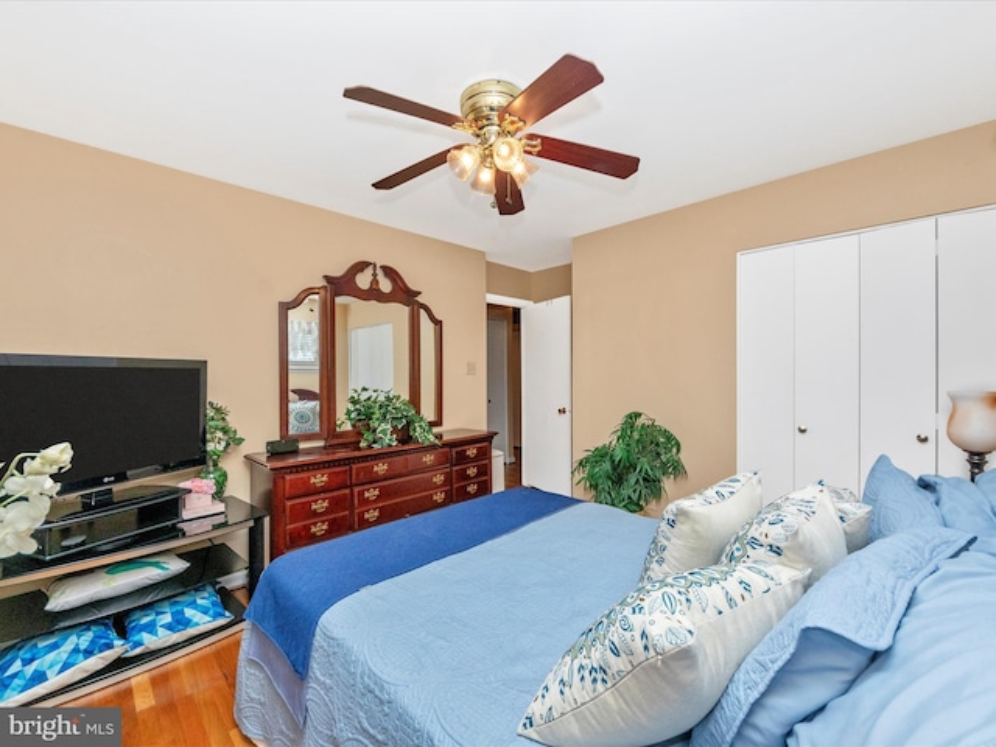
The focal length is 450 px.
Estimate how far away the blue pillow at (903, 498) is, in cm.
136.9
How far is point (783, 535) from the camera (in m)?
1.04
